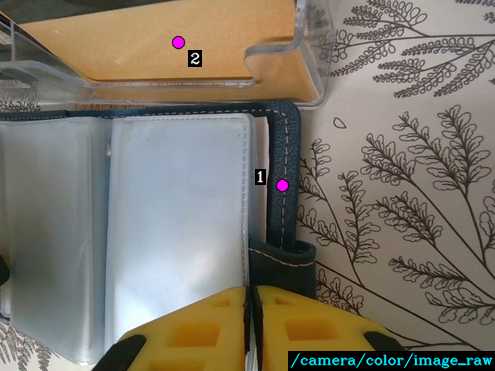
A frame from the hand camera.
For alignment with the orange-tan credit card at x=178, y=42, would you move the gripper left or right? left
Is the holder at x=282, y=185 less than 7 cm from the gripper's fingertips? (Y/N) Y
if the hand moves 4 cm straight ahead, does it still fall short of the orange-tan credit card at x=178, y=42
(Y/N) N
